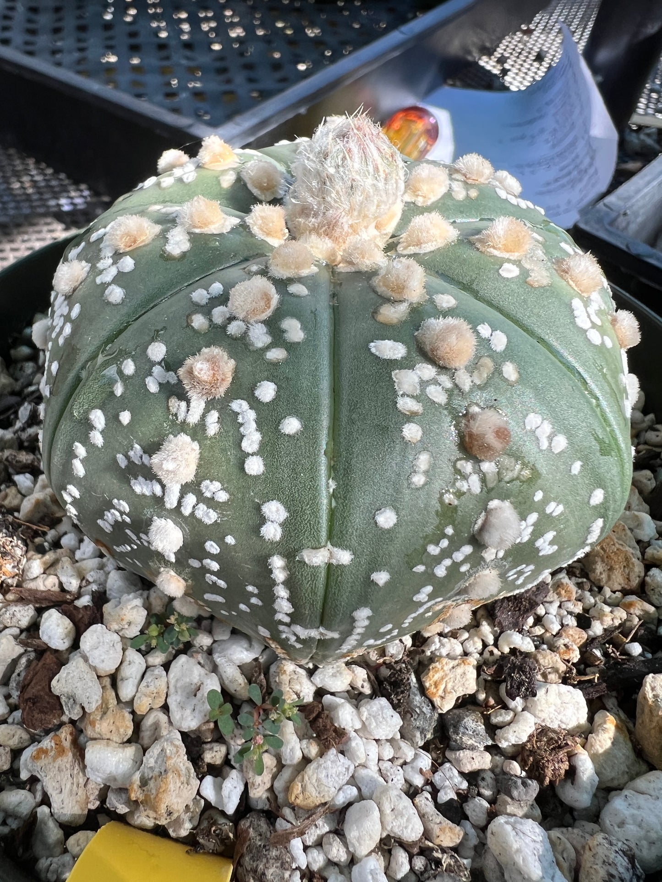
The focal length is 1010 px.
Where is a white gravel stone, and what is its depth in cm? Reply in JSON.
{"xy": [189, 693], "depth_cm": 12.7}
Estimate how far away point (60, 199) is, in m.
0.196
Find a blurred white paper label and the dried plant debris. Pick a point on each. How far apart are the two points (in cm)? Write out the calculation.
Blurred white paper label: at (542, 135), depth ≈ 20.7 cm
Dried plant debris: at (547, 754), depth ≈ 12.4 cm
Gap in the image plane ≈ 10.2 cm
Depth gap = 20.7 − 12.4 = 8.3 cm
Total distance = √(gap in the image plane² + depth gap²) = √(10.2² + 8.3²) = 13.2 cm
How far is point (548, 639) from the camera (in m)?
0.138
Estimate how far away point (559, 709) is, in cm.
12.9
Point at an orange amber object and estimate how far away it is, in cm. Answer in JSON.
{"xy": [412, 132], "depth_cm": 19.4}
